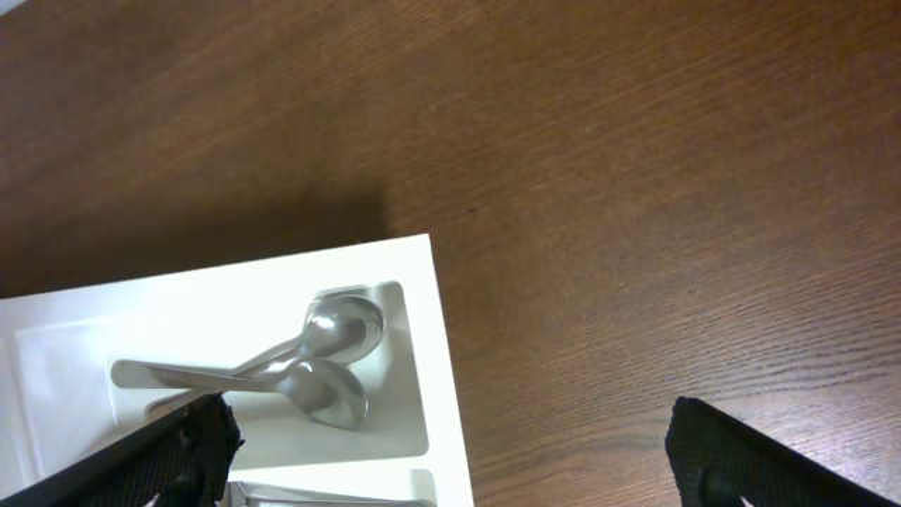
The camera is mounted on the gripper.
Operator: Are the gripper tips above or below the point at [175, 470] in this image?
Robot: above
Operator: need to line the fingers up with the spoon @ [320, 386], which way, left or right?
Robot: left
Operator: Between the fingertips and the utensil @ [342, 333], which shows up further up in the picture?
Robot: the utensil @ [342, 333]
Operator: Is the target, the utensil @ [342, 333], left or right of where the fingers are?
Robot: left
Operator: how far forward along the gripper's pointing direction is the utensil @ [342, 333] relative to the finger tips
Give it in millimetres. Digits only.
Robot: 155
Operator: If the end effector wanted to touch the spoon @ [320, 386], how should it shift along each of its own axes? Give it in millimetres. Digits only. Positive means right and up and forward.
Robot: (-77, -118, 145)
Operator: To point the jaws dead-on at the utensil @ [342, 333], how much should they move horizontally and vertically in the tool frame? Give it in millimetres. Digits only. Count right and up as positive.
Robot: (-63, -86)
